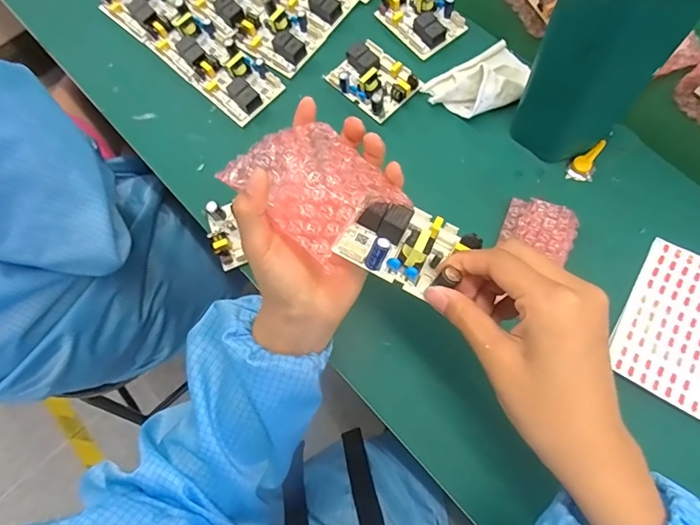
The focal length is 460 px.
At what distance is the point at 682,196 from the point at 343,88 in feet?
1.069

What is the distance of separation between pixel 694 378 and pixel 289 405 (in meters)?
0.309

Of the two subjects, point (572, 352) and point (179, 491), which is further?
point (179, 491)

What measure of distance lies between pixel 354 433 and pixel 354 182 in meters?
0.386

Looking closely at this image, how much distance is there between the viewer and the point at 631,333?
35.9 centimetres

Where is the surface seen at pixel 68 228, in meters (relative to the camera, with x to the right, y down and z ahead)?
(-0.266, -0.033, 0.440)

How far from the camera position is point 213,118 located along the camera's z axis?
0.474 m

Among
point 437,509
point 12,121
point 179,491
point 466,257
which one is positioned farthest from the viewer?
point 437,509

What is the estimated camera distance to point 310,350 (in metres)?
0.325

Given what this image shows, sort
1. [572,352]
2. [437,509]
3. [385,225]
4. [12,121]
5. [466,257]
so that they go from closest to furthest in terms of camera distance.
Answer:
[572,352], [466,257], [385,225], [12,121], [437,509]

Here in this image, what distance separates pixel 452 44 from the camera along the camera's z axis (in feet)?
1.525

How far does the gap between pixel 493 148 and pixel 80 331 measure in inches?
19.19

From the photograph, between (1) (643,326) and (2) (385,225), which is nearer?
(2) (385,225)

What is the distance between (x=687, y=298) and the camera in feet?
1.203

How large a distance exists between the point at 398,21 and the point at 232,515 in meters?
0.484

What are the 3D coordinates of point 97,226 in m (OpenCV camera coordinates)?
(-0.247, -0.035, 0.454)

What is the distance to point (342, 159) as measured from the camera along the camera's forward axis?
0.910 feet

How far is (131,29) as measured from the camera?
509 millimetres

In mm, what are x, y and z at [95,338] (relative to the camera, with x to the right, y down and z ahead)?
(-298, 89, 544)

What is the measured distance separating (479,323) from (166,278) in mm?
495

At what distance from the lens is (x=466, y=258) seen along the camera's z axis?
25.1 centimetres

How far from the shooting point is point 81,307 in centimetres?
52.1

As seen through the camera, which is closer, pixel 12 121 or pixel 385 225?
pixel 385 225
